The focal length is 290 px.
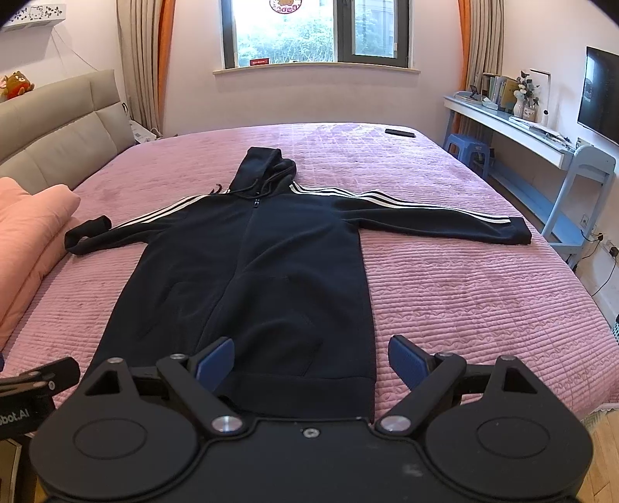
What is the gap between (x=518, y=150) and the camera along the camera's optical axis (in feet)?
5.364

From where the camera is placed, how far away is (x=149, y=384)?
77 millimetres

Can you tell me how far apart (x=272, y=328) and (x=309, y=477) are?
400 mm

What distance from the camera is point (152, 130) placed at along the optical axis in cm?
193.9

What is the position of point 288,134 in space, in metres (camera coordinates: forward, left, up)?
(1.331, 0.128, 0.710)

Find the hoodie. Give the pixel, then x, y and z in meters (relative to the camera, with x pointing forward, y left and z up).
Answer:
(252, 279), at (0.520, 0.114, -0.009)

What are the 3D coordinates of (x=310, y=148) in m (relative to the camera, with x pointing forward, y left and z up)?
(1.124, 0.015, 0.525)

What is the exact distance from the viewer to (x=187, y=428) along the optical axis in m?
0.053

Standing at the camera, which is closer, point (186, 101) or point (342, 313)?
point (342, 313)

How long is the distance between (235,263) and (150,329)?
21.6 cm

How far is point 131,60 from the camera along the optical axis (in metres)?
1.452

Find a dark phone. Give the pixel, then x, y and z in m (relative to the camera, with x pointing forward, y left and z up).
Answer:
(399, 132), at (1.363, -0.461, 0.759)

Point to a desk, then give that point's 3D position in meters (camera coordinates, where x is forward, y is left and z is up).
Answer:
(515, 132), at (1.173, -1.129, 0.798)

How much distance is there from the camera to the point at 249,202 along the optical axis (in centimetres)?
75.7

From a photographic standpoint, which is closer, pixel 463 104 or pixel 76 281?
pixel 76 281

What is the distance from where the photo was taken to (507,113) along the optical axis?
59.42 inches

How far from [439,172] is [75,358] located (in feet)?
3.926

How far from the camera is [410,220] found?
0.655m

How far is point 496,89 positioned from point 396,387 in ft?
7.769

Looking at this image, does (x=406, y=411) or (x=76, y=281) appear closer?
(x=406, y=411)
